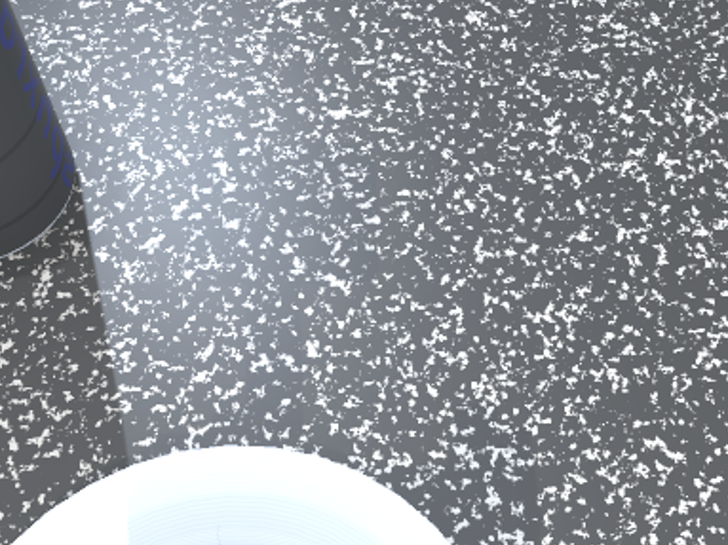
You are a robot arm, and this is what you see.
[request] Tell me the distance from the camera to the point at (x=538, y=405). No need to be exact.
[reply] approximately 12 inches
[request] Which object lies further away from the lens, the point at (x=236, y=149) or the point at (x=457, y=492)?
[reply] the point at (x=236, y=149)
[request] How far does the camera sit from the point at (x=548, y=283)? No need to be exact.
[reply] approximately 13 inches
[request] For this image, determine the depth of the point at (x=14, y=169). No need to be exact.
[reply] approximately 12 inches
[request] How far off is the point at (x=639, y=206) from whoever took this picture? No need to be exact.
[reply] approximately 13 inches
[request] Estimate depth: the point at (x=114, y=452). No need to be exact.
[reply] approximately 12 inches
